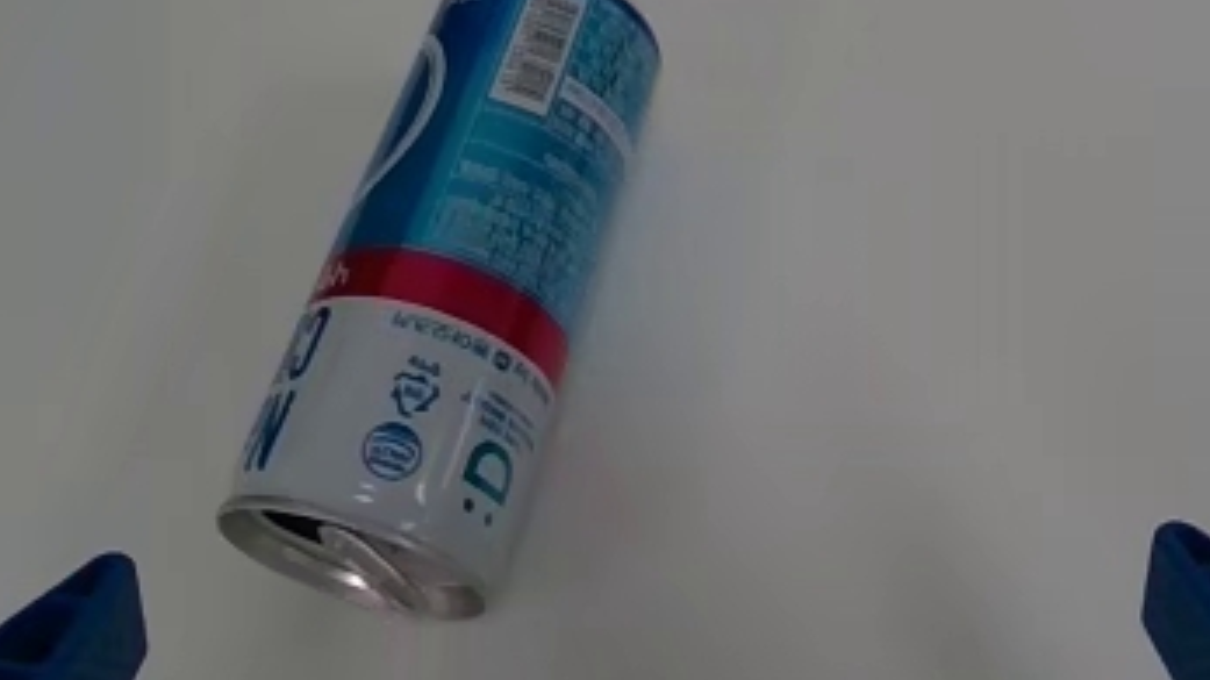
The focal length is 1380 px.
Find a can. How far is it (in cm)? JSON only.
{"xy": [409, 427], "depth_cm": 23.9}
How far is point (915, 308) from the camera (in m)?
0.303
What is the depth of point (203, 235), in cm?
32.3
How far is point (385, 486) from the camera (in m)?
0.233
